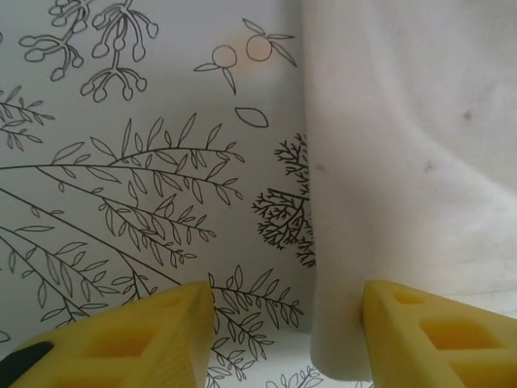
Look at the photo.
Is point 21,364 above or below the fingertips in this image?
below
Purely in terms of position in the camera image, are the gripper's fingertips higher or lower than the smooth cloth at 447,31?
lower
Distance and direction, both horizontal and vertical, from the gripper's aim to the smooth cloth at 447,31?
right 4.2cm; up 5.9cm
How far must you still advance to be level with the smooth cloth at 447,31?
3.5cm
